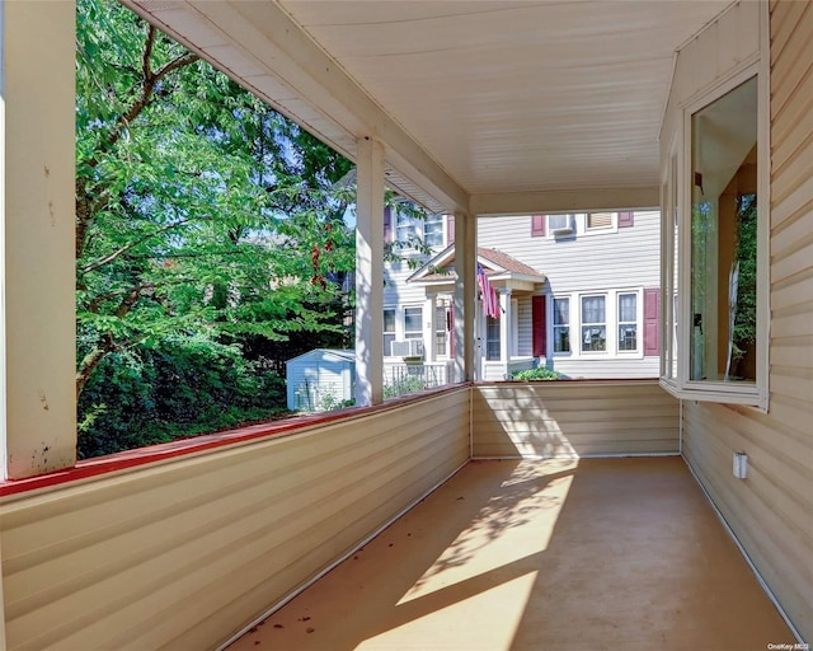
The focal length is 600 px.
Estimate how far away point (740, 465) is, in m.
3.22
